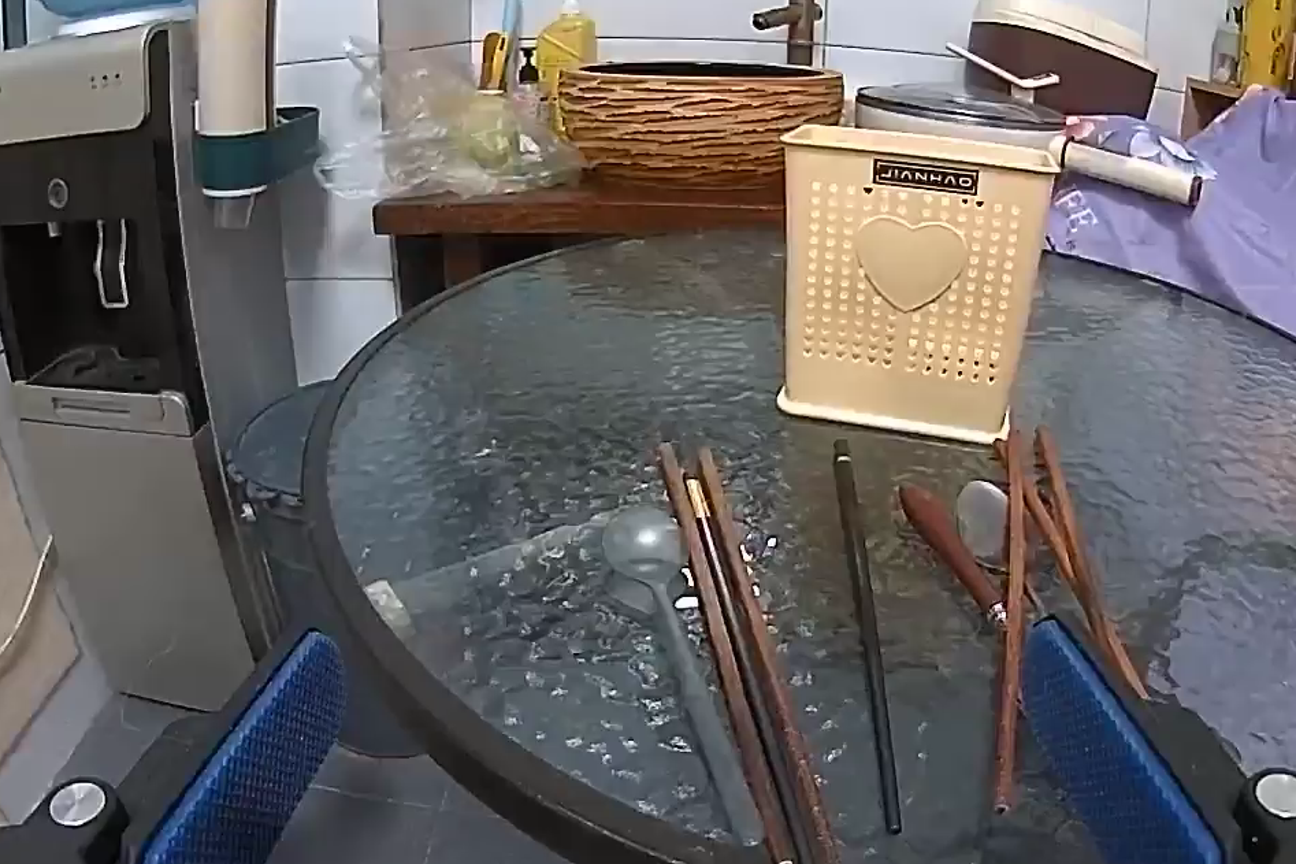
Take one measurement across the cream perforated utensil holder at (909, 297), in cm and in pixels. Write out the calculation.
Physical size: about 13.1 cm
Edge pixels: (786, 269), (1031, 298)
Size in pixels = sqrt((1031 - 786)^2 + (298 - 269)^2) = 247 px
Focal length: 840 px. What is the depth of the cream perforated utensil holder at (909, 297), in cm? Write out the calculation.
Depth = focal length * physical size / size in pixels = 840 * 13.1 / 247 = 44.6 cm
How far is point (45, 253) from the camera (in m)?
0.80
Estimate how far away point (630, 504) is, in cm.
39.4
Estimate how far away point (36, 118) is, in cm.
68.9
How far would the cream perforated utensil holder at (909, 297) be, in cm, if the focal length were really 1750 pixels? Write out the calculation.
Depth = focal length * physical size / size in pixels = 1750 * 13.1 / 247 = 92.8 cm
